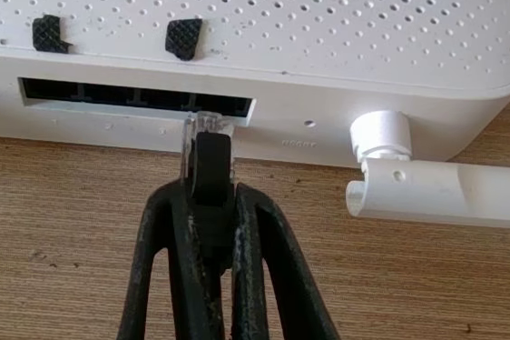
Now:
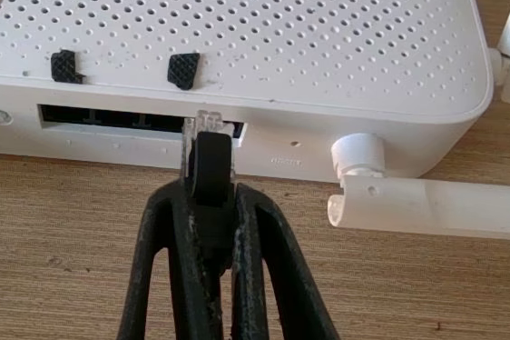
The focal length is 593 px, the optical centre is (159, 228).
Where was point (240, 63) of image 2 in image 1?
[247, 30]
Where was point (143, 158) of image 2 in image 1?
[139, 140]
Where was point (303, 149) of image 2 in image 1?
[318, 129]
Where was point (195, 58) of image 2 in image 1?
[197, 25]
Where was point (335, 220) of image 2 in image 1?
[354, 209]
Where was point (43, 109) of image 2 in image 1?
[24, 83]
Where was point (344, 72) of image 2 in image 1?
[366, 41]
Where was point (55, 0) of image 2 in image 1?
out of view
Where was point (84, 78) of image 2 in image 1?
[71, 47]
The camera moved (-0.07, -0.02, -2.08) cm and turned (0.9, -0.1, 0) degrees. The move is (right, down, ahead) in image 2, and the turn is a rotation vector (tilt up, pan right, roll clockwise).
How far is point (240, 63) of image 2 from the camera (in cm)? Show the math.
Match in image 1: (247, 30)
Lens distortion: small
Without the rotation = (247, 30) rotated by (-0.9, 0.1, 0) degrees = (248, 40)
Parallax in y = 40 - 63 = -23 px
Pixels from centre = 40 - 228 = -188 px
Depth = (focal length × move down - pixels from centre × move ahead) / parallax = (593 × (-0.02) - (-188) × (-2.08)) / (-23) = (-11.86 - 391.04) / (-23) = -402.9 / (-23) = 17.5 cm
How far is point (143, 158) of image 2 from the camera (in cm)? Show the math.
Match in image 1: (139, 140)
Lens distortion: small
Without the rotation = (139, 140) rotated by (-0.9, 0.1, 0) degrees = (140, 150)
Parallax in y = 150 - 158 = -8 px, too small to triangulate
Estimated depth ≈ 20.0 cm
